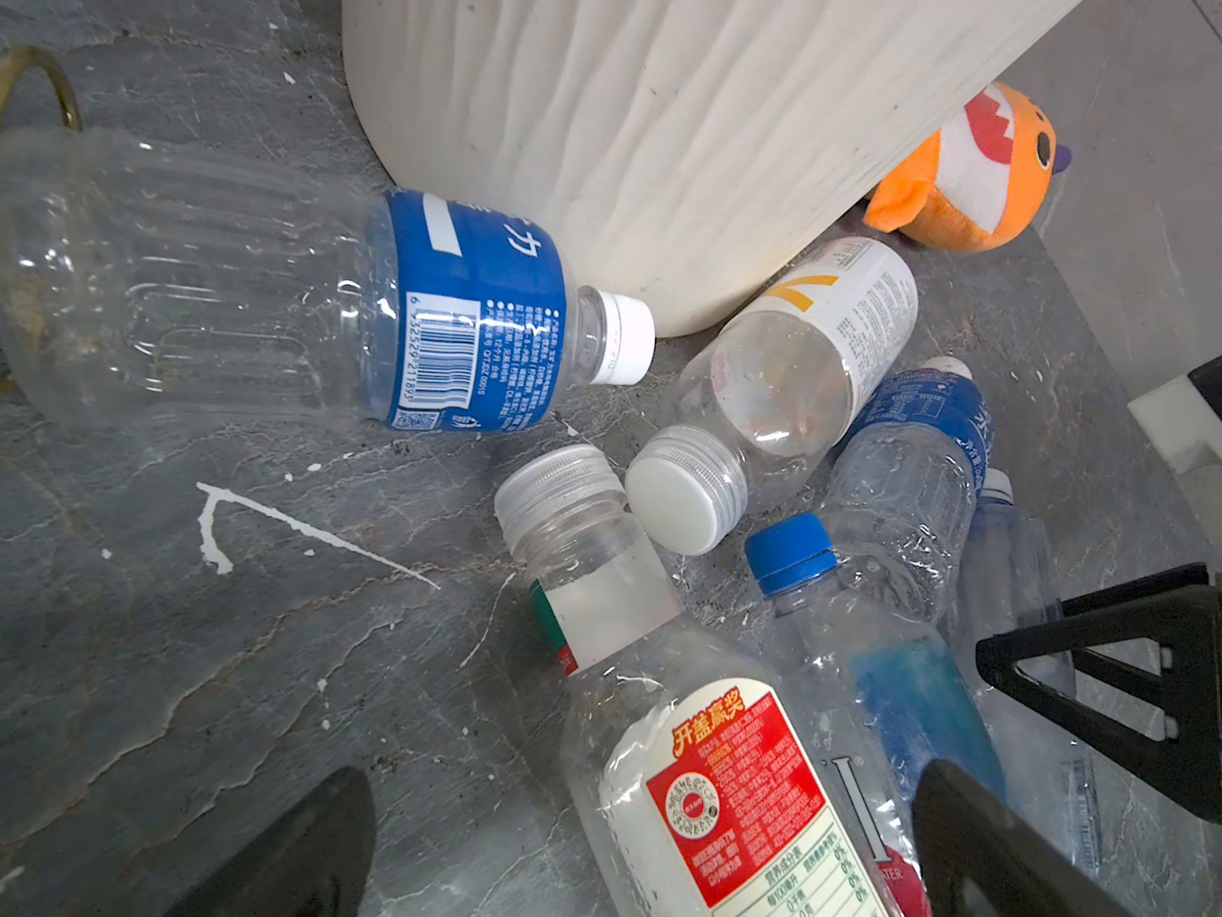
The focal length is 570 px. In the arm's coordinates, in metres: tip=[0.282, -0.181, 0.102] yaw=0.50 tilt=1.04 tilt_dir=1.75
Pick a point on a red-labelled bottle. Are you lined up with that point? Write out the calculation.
Red-labelled bottle: pixel (742, 791)
Going straight down, the gripper lands at: (495, 810)
Gap right in the picture ≈ 0.044 m
Gap up in the picture ≈ 0.003 m
Picture right, in the arm's axes = (cos(yaw), sin(yaw)) = (cos(0.50), sin(0.50)) = (0.878, 0.479)
Picture up, in the arm's axes = (-sin(yaw), cos(yaw)) = (-0.479, 0.878)
Move = gap right * picture right + gap up * picture up = 0.044 * (0.878, 0.479) + 0.003 * (-0.479, 0.878) = (0.037, 0.024) m
New position = tip + move = (0.282, -0.181) + (0.037, 0.024) = (0.319, -0.157) m
Length of the move = sqrt(0.037^2 + 0.024^2) = 0.044 m
Lined up (within 0.02 m)? 0.044 >= 0.02, so no
